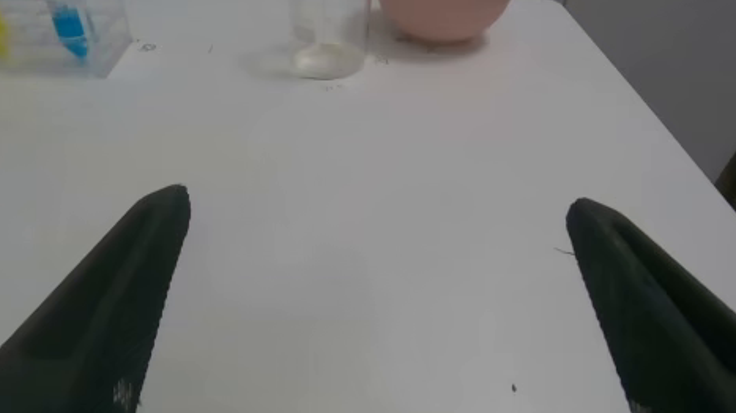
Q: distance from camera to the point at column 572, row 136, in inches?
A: I'd say 16.5 in.
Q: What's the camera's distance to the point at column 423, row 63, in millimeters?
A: That's 506 mm.
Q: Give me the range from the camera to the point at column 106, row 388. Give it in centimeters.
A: I'd say 7.4 cm.
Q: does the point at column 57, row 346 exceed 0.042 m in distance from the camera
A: Yes.
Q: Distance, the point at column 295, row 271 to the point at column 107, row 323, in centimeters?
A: ~21.3 cm
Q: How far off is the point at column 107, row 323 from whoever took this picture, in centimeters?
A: Depth: 7.6 cm.
